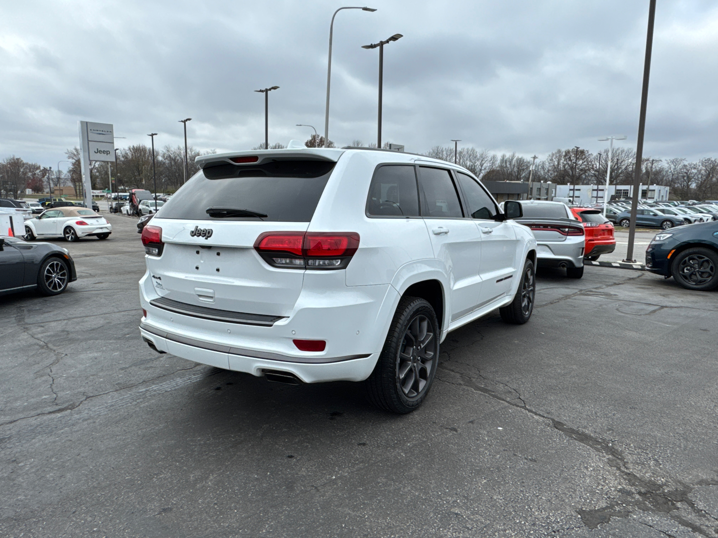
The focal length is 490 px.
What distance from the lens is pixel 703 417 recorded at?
3572mm

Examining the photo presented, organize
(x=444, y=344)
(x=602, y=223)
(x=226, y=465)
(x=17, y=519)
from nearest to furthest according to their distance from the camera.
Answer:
(x=17, y=519) < (x=226, y=465) < (x=444, y=344) < (x=602, y=223)

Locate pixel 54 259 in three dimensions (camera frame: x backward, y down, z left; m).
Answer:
(-8.19, -0.16, 5.07)

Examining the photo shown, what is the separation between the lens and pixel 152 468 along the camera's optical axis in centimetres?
283

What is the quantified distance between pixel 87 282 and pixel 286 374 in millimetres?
8483

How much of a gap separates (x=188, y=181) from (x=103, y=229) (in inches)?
807

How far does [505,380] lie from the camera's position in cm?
424

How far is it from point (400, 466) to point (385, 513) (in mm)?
440

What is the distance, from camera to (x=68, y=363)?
15.4 ft

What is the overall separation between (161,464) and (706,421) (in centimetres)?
368

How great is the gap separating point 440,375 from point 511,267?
69.2 inches

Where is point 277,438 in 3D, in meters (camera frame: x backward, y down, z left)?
(-3.18, 1.10, 0.53)

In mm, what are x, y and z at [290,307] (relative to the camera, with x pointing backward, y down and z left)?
(-2861, 226, 401)

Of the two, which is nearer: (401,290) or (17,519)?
(17,519)

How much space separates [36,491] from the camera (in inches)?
103

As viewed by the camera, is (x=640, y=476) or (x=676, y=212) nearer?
(x=640, y=476)

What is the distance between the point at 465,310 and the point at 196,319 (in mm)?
2316

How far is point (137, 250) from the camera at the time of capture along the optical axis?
17.0m

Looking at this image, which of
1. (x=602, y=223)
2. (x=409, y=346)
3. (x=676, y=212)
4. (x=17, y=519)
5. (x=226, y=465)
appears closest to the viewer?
(x=17, y=519)

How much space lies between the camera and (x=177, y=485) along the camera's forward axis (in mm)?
2664

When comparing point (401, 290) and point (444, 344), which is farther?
point (444, 344)

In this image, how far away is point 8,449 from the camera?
3.07 meters

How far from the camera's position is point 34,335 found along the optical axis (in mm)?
5699
